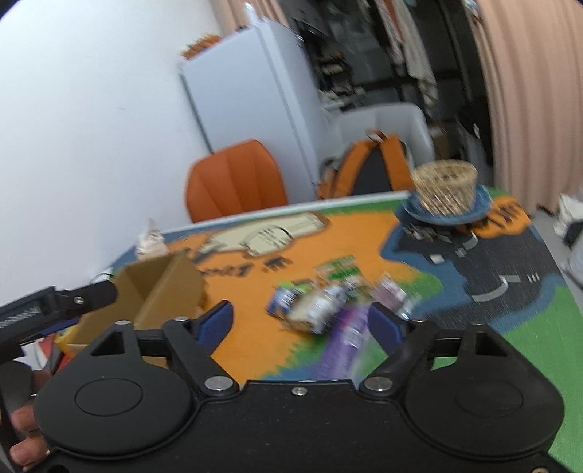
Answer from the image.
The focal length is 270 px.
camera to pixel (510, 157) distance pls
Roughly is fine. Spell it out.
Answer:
One hundred sixteen centimetres
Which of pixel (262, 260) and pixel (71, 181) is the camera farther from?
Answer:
Pixel (71, 181)
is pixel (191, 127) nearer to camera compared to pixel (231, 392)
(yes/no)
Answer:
No
